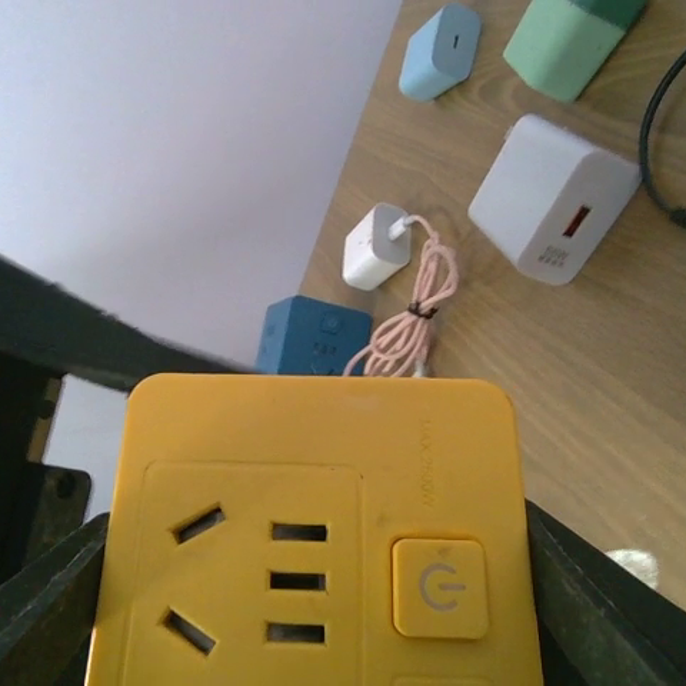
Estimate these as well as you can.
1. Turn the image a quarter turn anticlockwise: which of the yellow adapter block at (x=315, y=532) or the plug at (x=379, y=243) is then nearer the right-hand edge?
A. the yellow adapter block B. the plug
A
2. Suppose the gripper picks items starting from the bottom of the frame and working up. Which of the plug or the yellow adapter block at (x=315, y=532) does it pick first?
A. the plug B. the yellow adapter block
B
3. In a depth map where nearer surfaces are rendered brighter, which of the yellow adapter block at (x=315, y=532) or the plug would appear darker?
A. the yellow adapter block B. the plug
B
